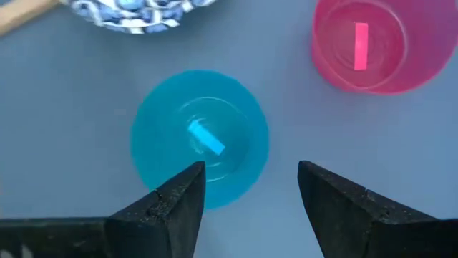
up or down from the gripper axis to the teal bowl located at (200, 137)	Down.
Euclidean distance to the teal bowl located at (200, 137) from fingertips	150 millimeters.
